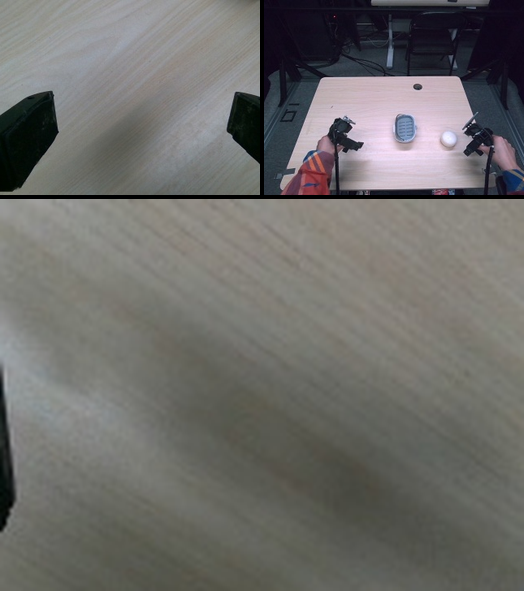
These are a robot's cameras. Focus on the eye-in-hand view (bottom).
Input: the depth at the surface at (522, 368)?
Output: The depth is 12.7 centimeters.
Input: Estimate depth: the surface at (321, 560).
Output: Close to 13.9 centimeters.
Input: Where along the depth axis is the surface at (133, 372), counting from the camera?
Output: That's 12.3 centimeters.
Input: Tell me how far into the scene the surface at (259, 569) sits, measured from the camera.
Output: The depth is 13.9 centimeters.
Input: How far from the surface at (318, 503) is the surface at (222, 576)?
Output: Roughly 2.3 centimeters in a straight line.
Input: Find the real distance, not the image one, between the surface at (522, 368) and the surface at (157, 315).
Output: I get 6.5 centimeters.
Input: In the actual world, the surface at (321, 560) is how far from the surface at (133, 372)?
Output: Estimated: 5.1 centimeters.
